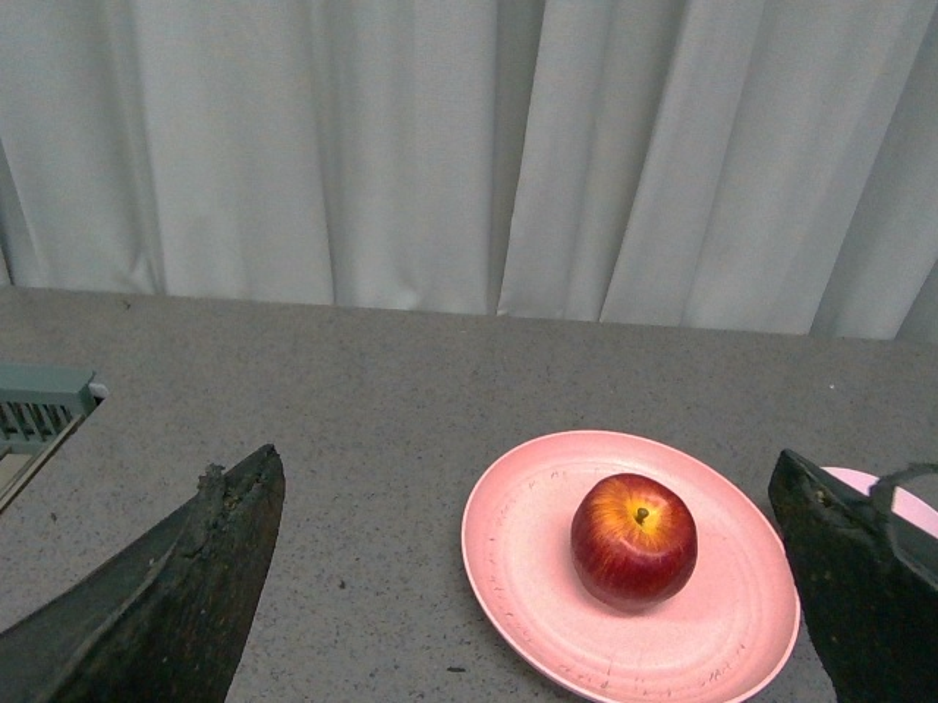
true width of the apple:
7.4 cm
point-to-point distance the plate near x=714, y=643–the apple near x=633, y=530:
9.6 cm
